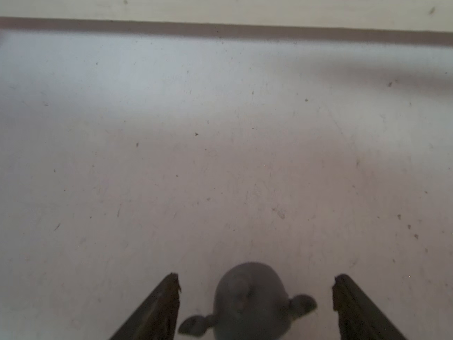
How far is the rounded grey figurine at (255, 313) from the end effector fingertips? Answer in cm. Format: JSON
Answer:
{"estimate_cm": 1.8}
